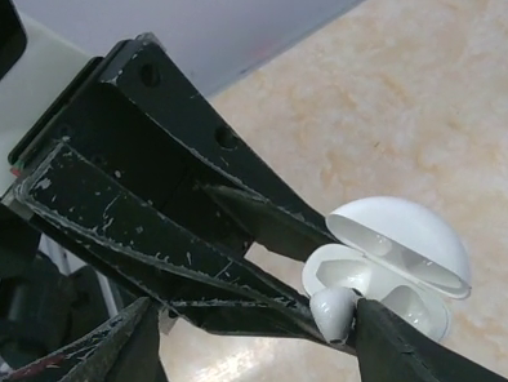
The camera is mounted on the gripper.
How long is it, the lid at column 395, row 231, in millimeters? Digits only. 40
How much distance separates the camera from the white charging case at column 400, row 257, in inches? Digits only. 5.8
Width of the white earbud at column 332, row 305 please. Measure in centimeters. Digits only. 1.2
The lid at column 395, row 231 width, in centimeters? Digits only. 2.1
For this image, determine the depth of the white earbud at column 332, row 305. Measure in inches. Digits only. 5.7
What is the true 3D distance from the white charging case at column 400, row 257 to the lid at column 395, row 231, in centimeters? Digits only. 0.9
